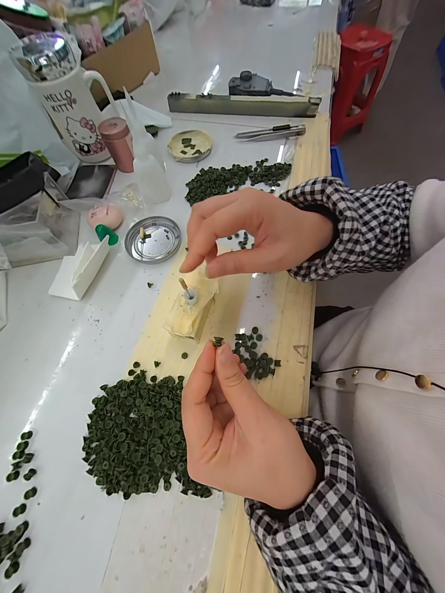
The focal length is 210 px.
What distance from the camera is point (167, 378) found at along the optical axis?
235mm

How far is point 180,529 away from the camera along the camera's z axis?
192 mm

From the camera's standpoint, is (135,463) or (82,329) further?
(82,329)

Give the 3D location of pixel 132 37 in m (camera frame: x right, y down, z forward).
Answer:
(-0.191, -0.551, 0.439)

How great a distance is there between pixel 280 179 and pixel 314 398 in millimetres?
345

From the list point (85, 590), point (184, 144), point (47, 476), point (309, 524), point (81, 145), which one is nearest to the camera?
point (309, 524)

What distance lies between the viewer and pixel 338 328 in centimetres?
34.1

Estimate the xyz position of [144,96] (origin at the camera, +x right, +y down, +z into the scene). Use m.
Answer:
(-0.193, -0.493, 0.513)

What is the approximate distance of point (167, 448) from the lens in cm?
20.5

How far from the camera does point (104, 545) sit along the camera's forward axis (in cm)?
19.0

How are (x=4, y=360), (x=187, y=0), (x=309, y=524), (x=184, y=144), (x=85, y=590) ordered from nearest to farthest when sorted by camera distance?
(x=309, y=524)
(x=85, y=590)
(x=4, y=360)
(x=184, y=144)
(x=187, y=0)

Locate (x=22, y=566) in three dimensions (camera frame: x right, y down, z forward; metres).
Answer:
(-0.170, 0.228, 0.185)

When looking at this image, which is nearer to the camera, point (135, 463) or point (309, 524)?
point (309, 524)

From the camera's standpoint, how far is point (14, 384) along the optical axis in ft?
0.799

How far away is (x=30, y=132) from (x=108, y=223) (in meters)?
0.218

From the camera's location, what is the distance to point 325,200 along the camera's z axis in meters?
0.195

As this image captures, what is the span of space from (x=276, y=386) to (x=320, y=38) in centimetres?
82.3

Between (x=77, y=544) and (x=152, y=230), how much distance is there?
34.2 cm

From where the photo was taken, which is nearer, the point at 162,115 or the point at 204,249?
the point at 204,249

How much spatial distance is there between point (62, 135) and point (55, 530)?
51.4 centimetres

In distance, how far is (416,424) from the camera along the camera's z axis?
163 mm

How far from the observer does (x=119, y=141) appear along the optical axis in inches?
12.98

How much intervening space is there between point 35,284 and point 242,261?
29.4 centimetres
